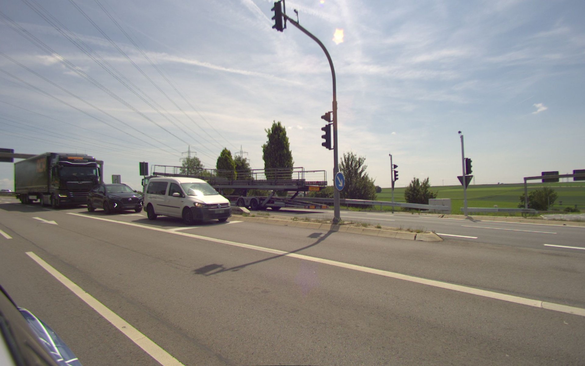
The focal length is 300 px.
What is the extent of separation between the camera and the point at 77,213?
56.6 feet

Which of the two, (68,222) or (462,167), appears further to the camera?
(462,167)

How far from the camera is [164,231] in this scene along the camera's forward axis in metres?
9.85

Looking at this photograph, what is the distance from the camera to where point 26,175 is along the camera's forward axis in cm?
2672

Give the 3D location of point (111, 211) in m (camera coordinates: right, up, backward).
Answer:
(-9.86, -1.62, -17.00)

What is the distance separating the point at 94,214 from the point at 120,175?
37748 mm

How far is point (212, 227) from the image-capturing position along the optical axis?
1066cm

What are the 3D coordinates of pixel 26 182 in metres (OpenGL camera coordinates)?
(-23.09, -0.07, -26.86)

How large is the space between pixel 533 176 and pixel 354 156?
1615 inches

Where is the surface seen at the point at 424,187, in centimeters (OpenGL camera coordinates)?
(1863, -67, -4131)

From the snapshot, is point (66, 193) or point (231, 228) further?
point (66, 193)

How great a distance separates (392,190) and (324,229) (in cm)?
1639

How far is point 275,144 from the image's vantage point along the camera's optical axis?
34443mm

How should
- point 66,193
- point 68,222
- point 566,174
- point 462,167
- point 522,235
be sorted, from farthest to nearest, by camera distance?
point 566,174
point 66,193
point 462,167
point 68,222
point 522,235

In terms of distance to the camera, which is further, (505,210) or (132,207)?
(505,210)

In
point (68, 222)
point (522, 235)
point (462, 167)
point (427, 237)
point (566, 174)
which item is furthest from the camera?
point (566, 174)

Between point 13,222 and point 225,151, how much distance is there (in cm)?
2972

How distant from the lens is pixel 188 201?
37.1ft

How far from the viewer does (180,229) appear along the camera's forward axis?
1032 cm

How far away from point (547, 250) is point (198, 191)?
38.2 feet

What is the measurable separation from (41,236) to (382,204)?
20983 millimetres

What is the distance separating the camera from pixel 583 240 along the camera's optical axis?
8.33m

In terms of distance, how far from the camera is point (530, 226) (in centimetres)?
1208
